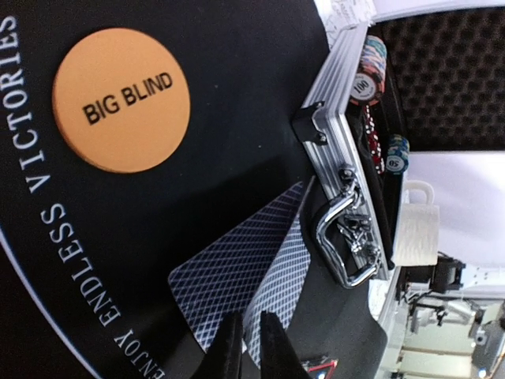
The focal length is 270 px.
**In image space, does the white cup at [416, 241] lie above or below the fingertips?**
Above

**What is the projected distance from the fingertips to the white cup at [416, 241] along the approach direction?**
Roughly 19.4 centimeters

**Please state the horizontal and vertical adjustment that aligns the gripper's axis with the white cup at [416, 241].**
22.8 centimeters right, then 11.8 centimeters down

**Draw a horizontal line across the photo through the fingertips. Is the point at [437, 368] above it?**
No

